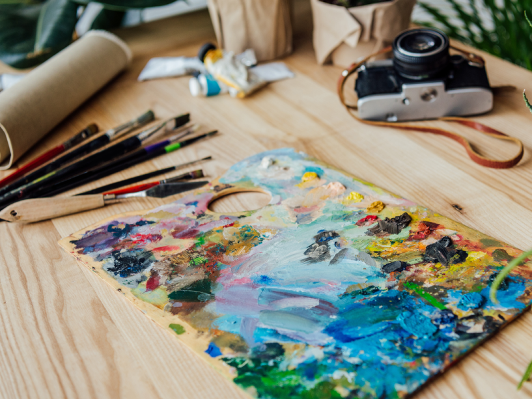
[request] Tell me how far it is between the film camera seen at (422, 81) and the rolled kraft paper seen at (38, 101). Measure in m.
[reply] 0.405
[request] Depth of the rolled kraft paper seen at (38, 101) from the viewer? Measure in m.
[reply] 0.732
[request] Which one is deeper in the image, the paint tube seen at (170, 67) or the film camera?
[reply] paint tube
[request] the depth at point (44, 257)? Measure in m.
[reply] 0.583
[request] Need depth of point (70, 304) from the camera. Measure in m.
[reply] 0.538
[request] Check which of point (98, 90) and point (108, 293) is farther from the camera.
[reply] point (98, 90)
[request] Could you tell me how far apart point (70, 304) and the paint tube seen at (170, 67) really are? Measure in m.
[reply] 0.404
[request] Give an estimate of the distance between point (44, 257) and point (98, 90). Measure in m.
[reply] 0.302
